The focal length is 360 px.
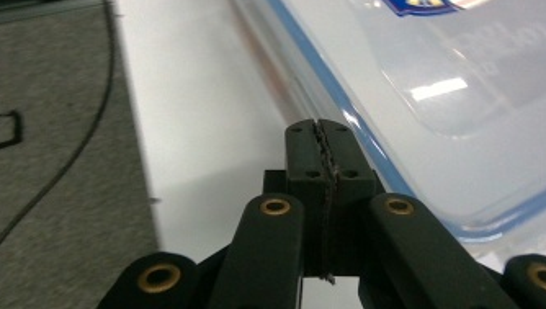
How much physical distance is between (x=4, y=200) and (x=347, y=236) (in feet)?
3.20

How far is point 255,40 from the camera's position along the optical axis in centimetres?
20.4

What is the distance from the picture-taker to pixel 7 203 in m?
0.82

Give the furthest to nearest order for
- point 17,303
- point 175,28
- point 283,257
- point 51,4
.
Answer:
point 51,4 > point 17,303 > point 175,28 > point 283,257

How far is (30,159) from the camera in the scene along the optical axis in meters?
0.87

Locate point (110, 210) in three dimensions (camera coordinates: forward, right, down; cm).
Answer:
(81.0, -36.4, 12.4)

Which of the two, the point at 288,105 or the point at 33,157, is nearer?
the point at 288,105

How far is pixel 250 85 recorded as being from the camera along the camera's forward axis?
0.19 m

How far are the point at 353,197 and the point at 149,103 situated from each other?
13.9 centimetres

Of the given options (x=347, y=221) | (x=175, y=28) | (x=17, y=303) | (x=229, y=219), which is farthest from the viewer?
(x=17, y=303)

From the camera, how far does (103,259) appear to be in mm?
763

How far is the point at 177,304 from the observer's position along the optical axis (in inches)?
2.13

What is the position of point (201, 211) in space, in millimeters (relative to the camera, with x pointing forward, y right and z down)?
(160, -31, 25)

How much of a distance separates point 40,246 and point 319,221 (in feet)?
2.88

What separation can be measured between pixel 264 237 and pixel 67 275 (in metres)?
0.83

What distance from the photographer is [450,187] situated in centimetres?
15.3

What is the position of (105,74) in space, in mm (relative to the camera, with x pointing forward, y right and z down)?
(985, -464, -223)

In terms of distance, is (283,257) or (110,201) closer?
(283,257)

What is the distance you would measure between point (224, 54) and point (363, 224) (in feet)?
0.49

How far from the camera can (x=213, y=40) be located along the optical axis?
0.21 m

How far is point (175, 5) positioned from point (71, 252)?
725 millimetres

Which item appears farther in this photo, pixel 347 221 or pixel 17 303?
pixel 17 303

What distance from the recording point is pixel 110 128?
35.67 inches
